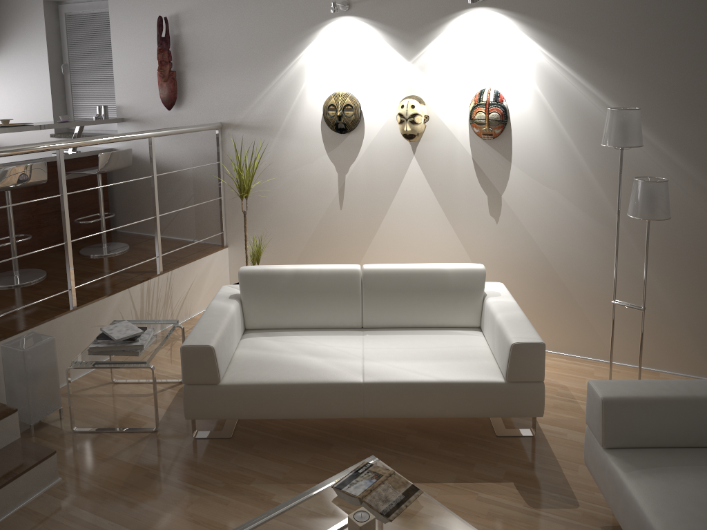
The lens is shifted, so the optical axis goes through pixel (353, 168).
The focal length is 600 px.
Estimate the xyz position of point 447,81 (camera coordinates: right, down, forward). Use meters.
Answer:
(0.64, -0.59, 4.11)

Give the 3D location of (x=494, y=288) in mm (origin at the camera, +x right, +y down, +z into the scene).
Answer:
(848, 724, 3630)

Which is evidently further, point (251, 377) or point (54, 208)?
point (54, 208)

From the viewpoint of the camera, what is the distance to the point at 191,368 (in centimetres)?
293

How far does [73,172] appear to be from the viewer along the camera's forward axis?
482 centimetres

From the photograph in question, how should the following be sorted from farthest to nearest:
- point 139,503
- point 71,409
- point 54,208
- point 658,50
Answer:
point 54,208 → point 658,50 → point 71,409 → point 139,503

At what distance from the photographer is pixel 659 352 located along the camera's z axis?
3765 mm

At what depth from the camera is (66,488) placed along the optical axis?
2.77m

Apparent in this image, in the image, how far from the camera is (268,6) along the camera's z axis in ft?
15.2

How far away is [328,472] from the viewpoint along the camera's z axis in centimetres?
286

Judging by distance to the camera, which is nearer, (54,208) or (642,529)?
(642,529)

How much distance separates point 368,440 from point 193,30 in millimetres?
3448

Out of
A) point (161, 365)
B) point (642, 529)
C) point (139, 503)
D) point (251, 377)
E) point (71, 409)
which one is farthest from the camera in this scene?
point (161, 365)

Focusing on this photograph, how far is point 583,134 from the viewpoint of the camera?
378 cm

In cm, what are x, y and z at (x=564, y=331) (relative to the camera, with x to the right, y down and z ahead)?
(140, 108, 400)

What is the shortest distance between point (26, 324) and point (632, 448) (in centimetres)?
323

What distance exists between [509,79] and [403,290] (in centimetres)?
153

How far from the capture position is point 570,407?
338 centimetres

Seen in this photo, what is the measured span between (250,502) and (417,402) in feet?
2.89

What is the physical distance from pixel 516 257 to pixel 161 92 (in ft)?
10.4

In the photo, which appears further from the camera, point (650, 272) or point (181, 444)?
point (650, 272)

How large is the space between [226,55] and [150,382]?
2517mm

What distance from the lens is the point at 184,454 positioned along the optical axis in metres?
3.01
